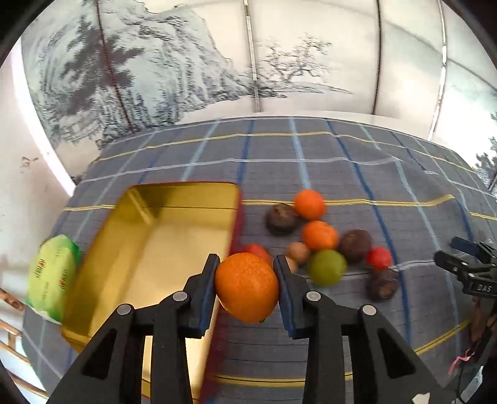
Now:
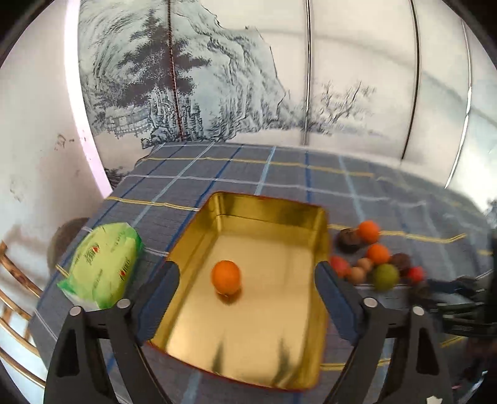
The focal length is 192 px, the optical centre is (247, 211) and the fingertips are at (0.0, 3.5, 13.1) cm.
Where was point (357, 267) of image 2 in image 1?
[285, 255]
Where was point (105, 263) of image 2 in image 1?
[49, 276]
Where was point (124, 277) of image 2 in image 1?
[64, 286]
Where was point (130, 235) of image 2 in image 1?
[66, 245]
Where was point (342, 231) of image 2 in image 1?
[273, 207]
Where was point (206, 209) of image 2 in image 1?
[125, 206]
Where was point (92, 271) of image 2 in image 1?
[41, 285]
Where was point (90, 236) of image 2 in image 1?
[38, 253]
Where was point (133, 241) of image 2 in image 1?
[69, 250]
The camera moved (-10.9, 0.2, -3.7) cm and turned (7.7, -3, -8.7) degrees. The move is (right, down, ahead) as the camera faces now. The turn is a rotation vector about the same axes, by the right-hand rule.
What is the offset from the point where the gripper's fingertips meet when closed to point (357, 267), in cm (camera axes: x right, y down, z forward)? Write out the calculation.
Match in image 1: (285, 255)
Lens distortion: too large to triangulate
Depth by eye ≈ 21.8 cm
Right of the camera ≈ 14.7 cm
Down from the camera ≈ 7.5 cm
Offset = (right, down, depth) - fingertips = (14.7, 7.5, 21.8) - (0.0, 3.5, 13.1) = (14.7, 4.0, 8.7) cm
Between the fingers? no
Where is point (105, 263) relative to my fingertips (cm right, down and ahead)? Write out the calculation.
Match in image 1: (49, 276)
Lens distortion: too large to triangulate
Depth by eye ≈ 19.2 cm
Right of the camera ≈ -18.5 cm
Down from the camera ≈ 6.9 cm
Offset = (right, down, depth) - fingertips = (-18.5, 6.9, 19.2) - (0.0, 3.5, 13.1) = (-18.5, 3.4, 6.1) cm
Between the fingers? no
